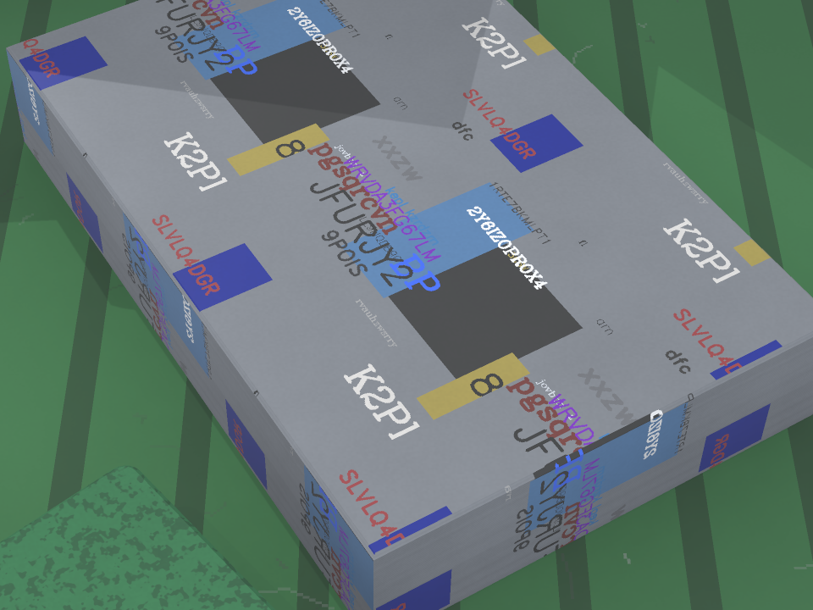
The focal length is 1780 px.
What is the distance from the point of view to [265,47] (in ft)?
1.343

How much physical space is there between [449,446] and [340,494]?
2.3 centimetres

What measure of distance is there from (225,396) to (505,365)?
5.8 cm

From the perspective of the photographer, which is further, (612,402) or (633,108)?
(633,108)

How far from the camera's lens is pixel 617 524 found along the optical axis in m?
0.359

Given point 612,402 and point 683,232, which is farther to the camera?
point 683,232

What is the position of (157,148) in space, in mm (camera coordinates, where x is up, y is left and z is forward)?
(34, 54, 386)

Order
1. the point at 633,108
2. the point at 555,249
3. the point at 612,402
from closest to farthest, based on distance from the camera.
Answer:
the point at 612,402 < the point at 555,249 < the point at 633,108

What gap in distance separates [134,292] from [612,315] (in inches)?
4.28

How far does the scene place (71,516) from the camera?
0.325m

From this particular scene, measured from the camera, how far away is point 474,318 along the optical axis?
35.4 centimetres

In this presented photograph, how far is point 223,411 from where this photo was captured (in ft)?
1.202

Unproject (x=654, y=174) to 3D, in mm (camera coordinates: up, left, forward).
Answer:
(28, -53, 383)

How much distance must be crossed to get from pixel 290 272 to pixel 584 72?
0.410 feet

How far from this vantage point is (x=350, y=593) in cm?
33.8

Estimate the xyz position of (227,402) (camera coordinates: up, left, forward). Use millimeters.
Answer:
(-20, 36, 361)

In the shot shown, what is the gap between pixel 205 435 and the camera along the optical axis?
0.373 metres

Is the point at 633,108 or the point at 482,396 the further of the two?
the point at 633,108

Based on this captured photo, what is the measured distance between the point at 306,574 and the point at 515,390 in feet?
0.181

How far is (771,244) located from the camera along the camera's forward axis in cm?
41.2

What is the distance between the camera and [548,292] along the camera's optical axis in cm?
35.9

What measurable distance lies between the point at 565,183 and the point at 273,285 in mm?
68

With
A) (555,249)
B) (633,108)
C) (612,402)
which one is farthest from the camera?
(633,108)
